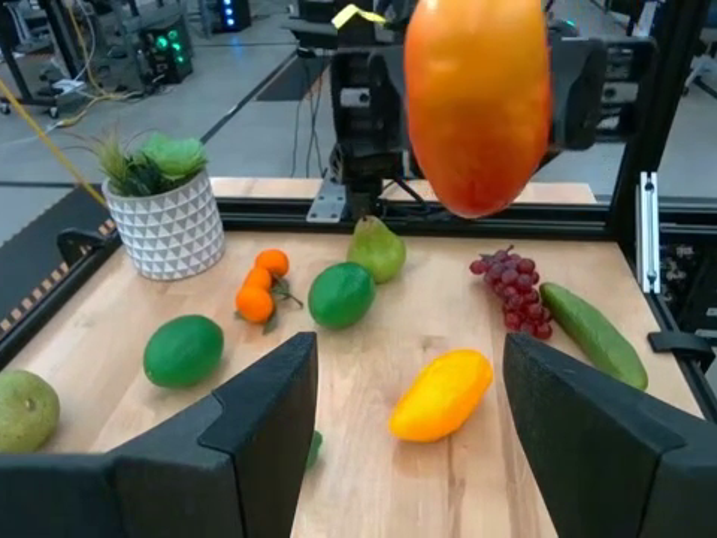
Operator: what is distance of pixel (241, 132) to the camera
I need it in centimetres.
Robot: 349.3
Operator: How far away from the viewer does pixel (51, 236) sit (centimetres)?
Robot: 240.7
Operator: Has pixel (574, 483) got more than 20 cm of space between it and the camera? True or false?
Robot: False
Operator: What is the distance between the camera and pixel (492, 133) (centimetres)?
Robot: 18.6
